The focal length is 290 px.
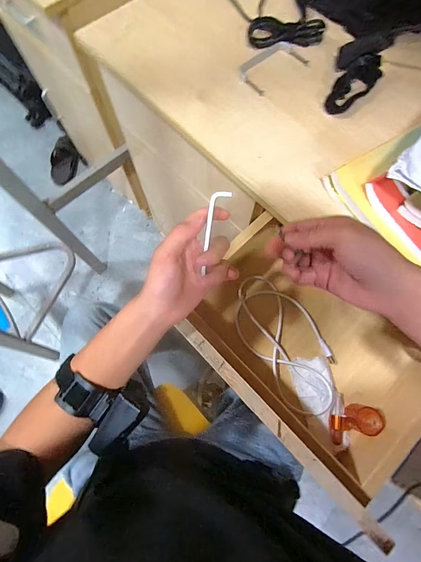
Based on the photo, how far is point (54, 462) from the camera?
0.320 meters

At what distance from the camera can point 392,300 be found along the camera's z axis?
25.4 cm

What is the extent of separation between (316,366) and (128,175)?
2.589ft

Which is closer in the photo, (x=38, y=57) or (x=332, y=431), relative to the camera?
(x=332, y=431)

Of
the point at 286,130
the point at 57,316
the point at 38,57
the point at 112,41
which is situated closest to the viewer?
the point at 286,130

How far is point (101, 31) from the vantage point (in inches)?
18.28

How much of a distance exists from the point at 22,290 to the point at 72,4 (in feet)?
3.063

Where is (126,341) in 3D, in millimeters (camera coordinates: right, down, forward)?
(-91, 66, 317)

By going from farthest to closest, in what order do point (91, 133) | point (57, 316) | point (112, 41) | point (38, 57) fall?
point (57, 316)
point (91, 133)
point (38, 57)
point (112, 41)

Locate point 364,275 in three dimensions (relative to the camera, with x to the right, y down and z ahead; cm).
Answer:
(13.1, -0.5, 24.9)

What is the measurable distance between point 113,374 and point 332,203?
330 mm

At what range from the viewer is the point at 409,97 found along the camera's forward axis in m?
0.441

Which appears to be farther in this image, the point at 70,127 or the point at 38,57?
the point at 70,127

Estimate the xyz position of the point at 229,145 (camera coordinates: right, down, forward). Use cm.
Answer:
(2.7, -19.0, 41.0)

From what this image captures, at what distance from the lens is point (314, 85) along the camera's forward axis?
432 mm

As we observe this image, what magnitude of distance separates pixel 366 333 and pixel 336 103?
1.136 ft

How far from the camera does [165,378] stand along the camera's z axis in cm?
101.1

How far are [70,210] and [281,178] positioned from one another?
101.9cm

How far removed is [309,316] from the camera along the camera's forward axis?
1.559 ft

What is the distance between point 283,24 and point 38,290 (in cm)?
106.2

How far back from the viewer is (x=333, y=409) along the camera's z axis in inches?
16.95

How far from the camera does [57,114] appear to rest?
1007 millimetres

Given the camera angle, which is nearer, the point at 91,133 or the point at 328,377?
the point at 328,377
